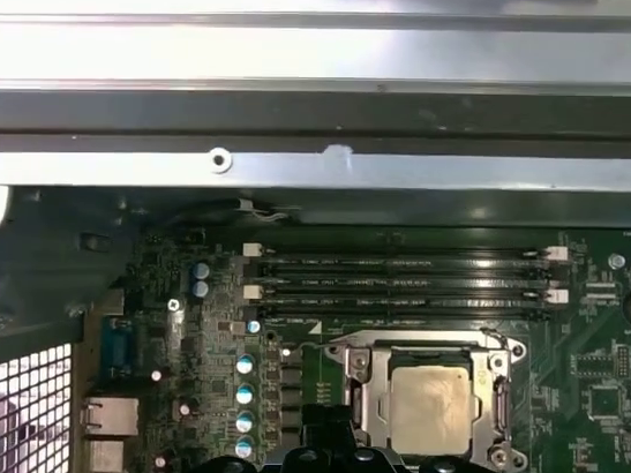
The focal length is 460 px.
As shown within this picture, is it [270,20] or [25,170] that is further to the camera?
[270,20]

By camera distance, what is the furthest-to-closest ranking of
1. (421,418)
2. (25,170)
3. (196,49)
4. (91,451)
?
(196,49)
(421,418)
(91,451)
(25,170)

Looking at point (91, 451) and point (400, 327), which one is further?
point (400, 327)

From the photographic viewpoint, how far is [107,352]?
218mm

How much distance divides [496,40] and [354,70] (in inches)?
3.37

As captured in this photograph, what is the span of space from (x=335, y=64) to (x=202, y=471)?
231 mm

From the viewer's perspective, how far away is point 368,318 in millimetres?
234

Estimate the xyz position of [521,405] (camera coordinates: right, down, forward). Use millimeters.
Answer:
(105, 86, 234)

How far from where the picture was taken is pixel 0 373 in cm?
14.6

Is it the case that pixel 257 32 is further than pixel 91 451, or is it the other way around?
pixel 257 32

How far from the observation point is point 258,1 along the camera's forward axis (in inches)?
10.68

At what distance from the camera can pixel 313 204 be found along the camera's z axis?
209 mm

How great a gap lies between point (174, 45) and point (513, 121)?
0.23m

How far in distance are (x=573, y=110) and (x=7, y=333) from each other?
0.17 meters

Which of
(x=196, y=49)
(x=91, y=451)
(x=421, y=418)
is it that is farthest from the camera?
(x=196, y=49)

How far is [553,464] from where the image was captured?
0.23 metres

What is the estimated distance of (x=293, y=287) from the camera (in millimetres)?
232

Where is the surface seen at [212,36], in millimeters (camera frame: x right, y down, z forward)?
(-61, -118, 269)

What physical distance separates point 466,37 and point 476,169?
220 mm

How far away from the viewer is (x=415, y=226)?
0.752 ft

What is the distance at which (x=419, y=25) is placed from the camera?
0.27 metres

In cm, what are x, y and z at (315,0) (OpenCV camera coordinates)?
(0.0, -13.9, 27.2)
